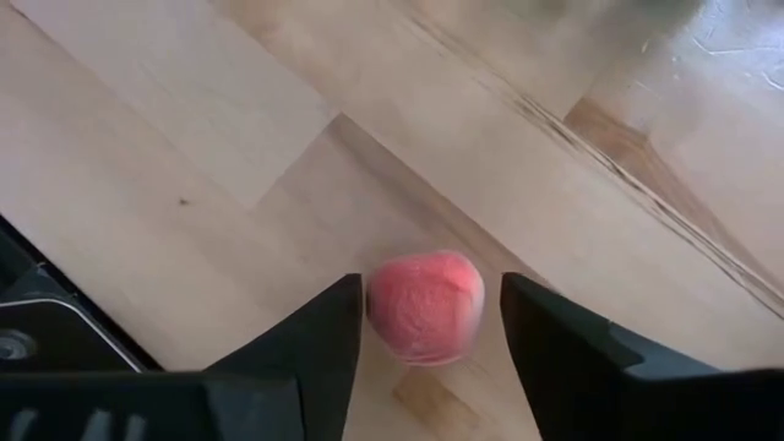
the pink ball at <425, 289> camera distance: 0.092 meters
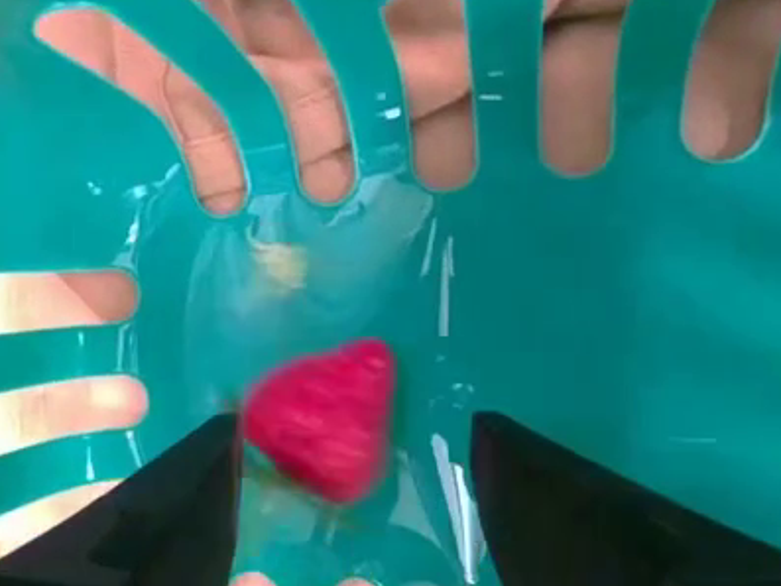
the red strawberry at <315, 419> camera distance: 0.134 meters
